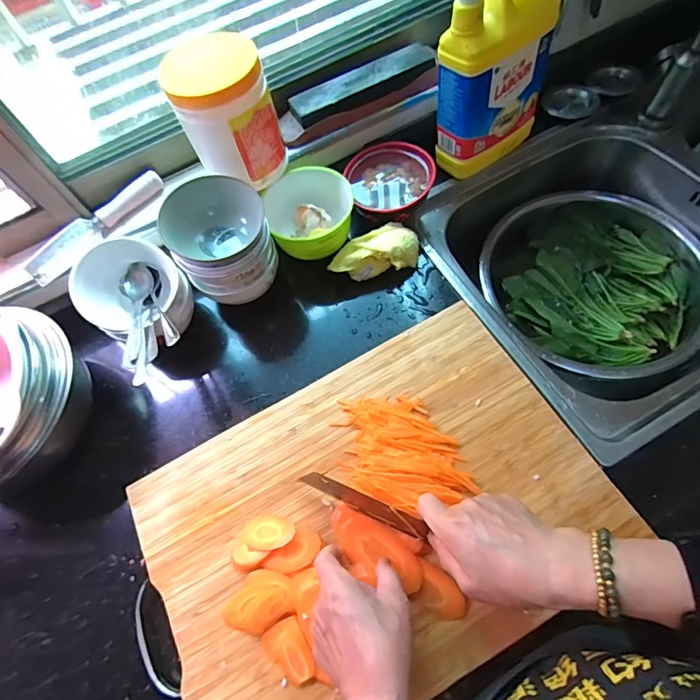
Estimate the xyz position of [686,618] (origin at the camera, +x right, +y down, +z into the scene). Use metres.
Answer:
(0.195, 0.156, 0.243)

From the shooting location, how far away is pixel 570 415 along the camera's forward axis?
0.464m

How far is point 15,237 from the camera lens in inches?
22.65

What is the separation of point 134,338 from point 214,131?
0.246 m

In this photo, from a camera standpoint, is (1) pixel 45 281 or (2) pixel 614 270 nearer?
(1) pixel 45 281

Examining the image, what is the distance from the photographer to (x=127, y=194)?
53.0cm

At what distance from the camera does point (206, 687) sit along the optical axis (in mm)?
375

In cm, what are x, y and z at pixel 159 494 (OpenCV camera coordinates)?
(-20.7, 15.7, 45.3)

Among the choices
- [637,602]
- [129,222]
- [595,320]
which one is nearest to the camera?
[637,602]

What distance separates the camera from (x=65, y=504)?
490 mm

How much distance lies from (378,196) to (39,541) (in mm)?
582

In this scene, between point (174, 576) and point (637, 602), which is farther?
point (174, 576)

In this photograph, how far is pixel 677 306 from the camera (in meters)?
0.631

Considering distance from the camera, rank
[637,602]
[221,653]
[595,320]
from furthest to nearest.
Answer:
[595,320], [221,653], [637,602]

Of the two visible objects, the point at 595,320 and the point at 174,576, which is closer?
the point at 174,576

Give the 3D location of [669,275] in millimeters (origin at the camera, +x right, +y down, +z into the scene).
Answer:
(494, -115, 648)

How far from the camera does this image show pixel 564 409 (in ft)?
1.525

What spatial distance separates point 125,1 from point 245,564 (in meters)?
1.063

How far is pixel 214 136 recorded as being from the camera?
0.468 metres

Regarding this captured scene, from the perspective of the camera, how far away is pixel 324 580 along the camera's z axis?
0.340 metres

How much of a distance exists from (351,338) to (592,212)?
50.4cm

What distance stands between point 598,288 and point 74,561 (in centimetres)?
78.4

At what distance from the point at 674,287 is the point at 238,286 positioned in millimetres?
645
